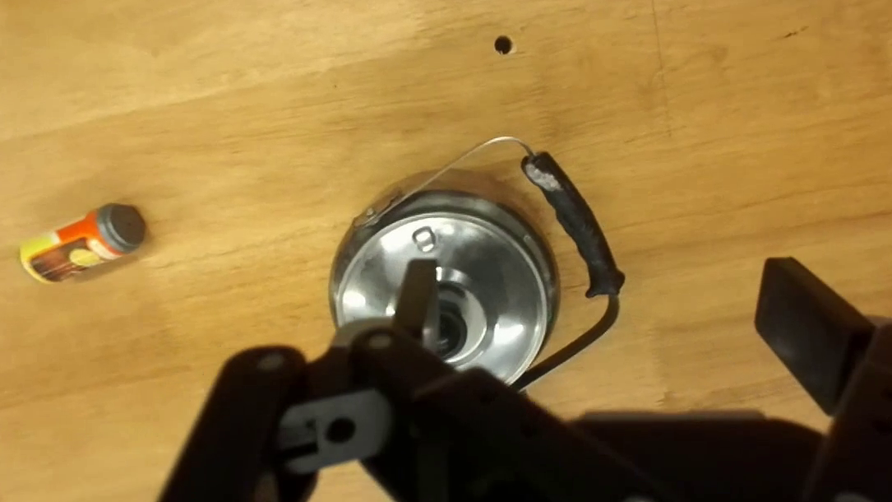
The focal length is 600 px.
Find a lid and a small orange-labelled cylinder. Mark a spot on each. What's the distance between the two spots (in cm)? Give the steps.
Lid: at (493, 269), depth ≈ 26.9 cm
Small orange-labelled cylinder: at (83, 242), depth ≈ 31.5 cm
Difference across the image ≈ 21.4 cm
Depth difference = 31.5 − 26.9 = 4.6 cm
Distance = √(difference across the image² + depth difference²) = √(21.4² + 4.6²) = 21.9 cm
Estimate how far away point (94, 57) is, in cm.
31.9
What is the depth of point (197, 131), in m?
0.329
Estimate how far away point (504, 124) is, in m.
0.330
